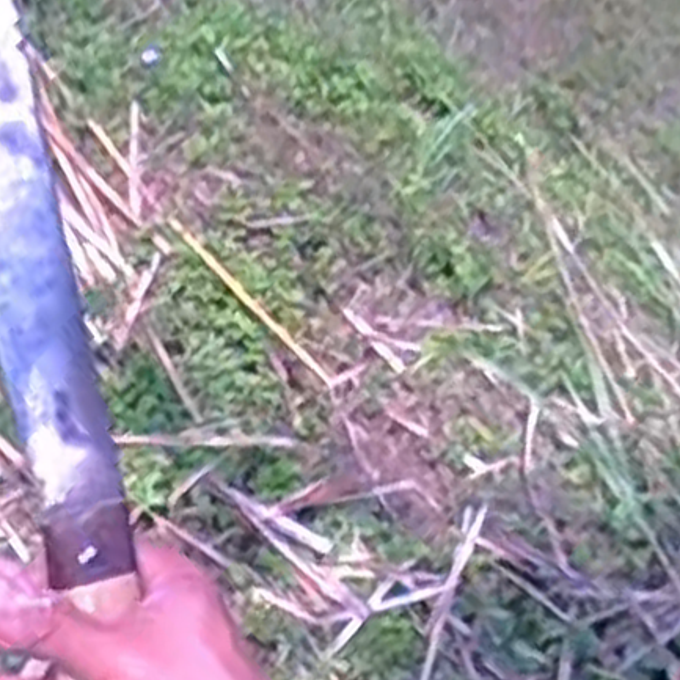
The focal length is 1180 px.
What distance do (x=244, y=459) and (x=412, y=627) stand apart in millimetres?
374

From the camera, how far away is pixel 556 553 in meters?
1.80

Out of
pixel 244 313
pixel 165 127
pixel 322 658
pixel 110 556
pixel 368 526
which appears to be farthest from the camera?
pixel 165 127

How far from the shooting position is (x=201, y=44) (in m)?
2.61

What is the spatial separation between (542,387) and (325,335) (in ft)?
1.55

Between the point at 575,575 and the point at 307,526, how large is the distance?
0.41 metres

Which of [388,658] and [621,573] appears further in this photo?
[621,573]

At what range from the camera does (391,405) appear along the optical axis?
2034 millimetres

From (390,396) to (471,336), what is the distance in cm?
29.7

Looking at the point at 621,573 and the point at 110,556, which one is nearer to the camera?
the point at 110,556

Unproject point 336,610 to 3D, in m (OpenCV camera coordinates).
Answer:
(-0.004, 0.373, 1.649)

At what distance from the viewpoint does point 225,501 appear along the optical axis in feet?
5.61

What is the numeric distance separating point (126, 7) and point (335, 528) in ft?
4.98

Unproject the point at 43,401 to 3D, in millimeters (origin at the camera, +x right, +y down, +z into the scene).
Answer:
(-120, 25, 482)

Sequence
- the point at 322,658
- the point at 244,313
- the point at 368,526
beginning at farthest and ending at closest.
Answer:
the point at 244,313
the point at 368,526
the point at 322,658

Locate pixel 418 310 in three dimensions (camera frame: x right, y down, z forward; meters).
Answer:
(0.148, -0.056, 2.228)

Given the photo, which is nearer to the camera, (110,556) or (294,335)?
(110,556)

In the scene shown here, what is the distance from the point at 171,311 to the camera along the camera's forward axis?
1993 millimetres

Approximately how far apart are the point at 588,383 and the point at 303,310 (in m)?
0.67

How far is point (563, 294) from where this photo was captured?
269.2 cm

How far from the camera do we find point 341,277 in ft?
7.02

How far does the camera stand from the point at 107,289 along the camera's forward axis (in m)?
2.01

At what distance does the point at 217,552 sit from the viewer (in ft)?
5.56
